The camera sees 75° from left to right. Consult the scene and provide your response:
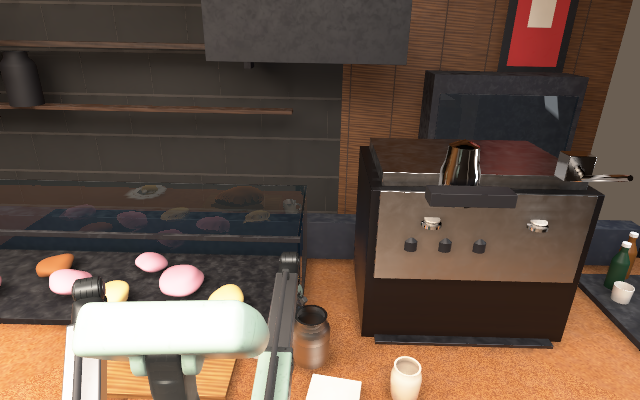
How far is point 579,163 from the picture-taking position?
123.8cm

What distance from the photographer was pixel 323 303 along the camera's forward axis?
182.2 centimetres

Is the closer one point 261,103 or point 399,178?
point 399,178

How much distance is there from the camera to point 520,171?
1439 mm

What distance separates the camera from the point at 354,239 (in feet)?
6.907

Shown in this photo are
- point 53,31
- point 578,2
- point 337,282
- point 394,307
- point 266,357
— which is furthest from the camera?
point 53,31

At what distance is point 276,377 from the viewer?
3.283 feet

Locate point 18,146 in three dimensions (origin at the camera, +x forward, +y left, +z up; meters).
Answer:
(2.867, 2.086, 0.370)

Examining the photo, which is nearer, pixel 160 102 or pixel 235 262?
pixel 235 262

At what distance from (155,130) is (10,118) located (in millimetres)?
975

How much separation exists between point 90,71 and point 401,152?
216.7cm

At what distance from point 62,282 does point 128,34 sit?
5.248 ft

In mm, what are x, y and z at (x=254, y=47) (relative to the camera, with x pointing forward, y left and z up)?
(1959, 310, 721)

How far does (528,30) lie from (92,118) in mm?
2821

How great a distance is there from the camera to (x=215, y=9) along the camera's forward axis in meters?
1.899

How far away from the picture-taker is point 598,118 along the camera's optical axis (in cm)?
271.9

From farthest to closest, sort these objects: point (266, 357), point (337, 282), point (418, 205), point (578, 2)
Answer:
point (578, 2) → point (337, 282) → point (418, 205) → point (266, 357)

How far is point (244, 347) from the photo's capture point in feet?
1.473

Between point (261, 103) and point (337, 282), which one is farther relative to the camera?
point (261, 103)

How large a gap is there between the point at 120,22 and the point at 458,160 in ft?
7.617

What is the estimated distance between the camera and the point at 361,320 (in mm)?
1631

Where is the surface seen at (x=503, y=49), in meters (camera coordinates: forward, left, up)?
(2.506, -1.109, 0.910)

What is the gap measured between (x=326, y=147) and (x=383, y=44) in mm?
993
